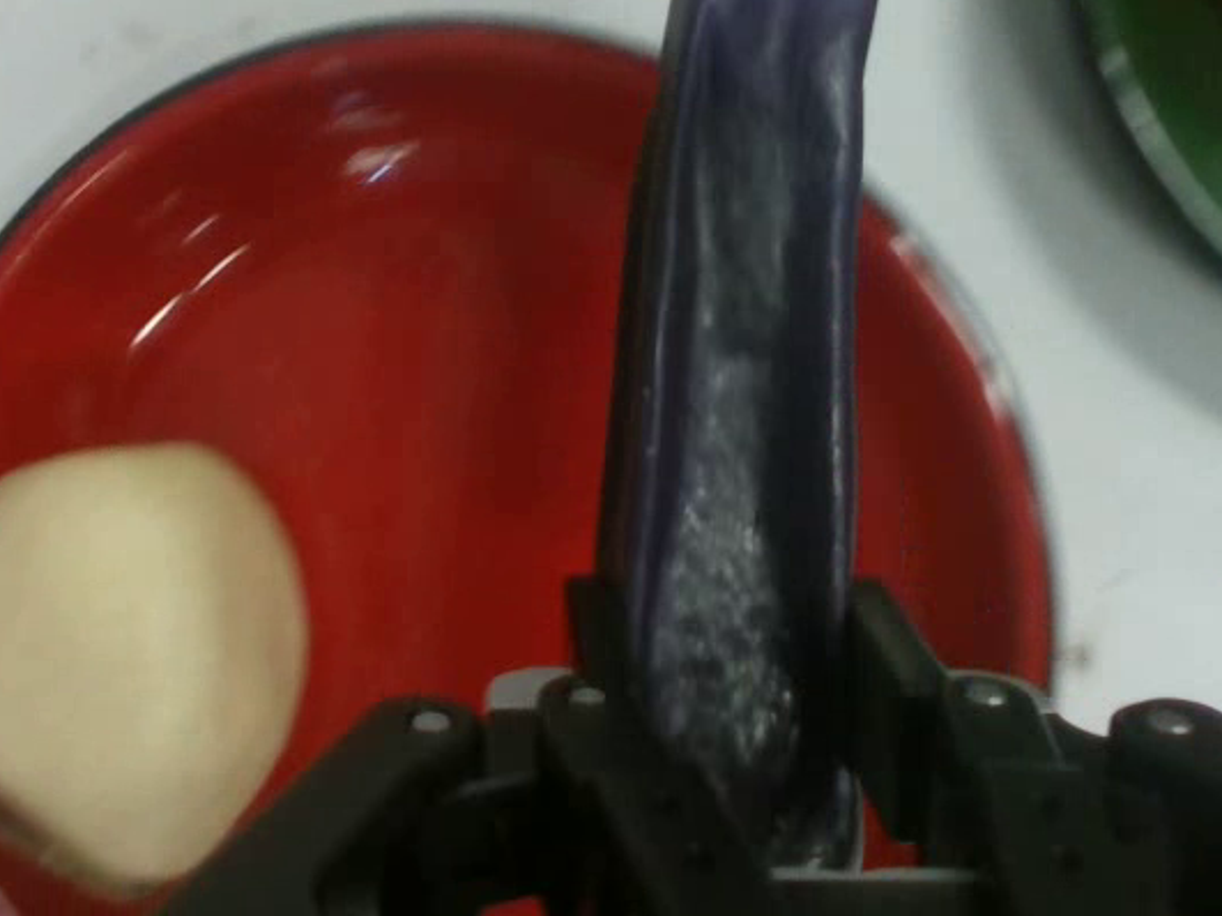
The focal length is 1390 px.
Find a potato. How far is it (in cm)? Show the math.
Position in the image: (116, 657)
Edges: (101, 450), (137, 895)
Apparent size = √((137 − 101)² + (895 − 450)²) = 446 px
Physical size ≈ 9.0 cm
Distance = focal length × physical size / apparent size = 1390 × 9.0 / 446 = 28.0 cm
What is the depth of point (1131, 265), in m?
0.307
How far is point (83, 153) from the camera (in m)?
0.306
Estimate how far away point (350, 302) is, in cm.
32.2
